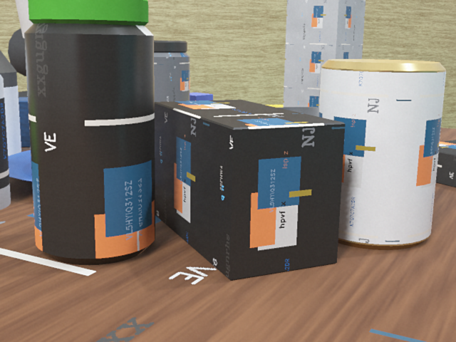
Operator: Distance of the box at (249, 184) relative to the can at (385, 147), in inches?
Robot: 3.6 inches
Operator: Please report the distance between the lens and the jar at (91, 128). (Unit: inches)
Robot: 12.0 inches
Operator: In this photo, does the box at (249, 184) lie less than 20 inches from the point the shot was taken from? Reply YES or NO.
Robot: YES
